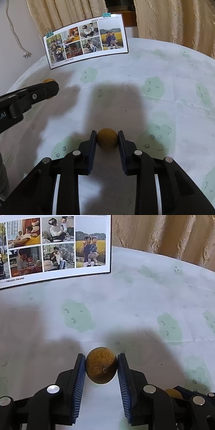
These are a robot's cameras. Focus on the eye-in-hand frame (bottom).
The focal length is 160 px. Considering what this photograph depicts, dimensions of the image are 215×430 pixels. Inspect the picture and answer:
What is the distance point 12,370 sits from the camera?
16.1cm

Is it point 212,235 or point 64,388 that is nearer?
point 64,388

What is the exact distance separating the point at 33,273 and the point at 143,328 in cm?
22.3

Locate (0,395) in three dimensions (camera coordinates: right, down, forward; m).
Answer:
(-0.115, 0.081, 0.137)

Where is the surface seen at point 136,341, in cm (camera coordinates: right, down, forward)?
(4.1, 2.8, 22.8)

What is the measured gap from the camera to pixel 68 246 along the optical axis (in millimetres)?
284

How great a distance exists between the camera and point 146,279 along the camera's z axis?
363mm

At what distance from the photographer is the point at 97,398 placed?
162 mm

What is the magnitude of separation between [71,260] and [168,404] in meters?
0.302

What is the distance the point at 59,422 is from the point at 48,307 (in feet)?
0.684

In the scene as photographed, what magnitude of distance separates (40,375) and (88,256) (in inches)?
9.71

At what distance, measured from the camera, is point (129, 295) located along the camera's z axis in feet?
1.006

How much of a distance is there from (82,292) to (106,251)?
0.368 ft

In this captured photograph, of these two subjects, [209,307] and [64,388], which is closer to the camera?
[64,388]

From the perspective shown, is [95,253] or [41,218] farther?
[95,253]

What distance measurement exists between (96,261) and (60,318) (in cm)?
16.1

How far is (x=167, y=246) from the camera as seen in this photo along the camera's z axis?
2.130 feet

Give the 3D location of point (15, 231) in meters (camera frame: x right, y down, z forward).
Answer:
(-0.162, -0.159, 0.222)

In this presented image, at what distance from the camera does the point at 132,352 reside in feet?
0.704

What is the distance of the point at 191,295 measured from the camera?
0.354m

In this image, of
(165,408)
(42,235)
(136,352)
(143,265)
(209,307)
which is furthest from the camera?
(143,265)

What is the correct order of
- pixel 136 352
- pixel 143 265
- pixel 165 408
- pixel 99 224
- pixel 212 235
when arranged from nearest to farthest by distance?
pixel 165 408 → pixel 136 352 → pixel 99 224 → pixel 143 265 → pixel 212 235

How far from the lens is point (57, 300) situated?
10.28 inches
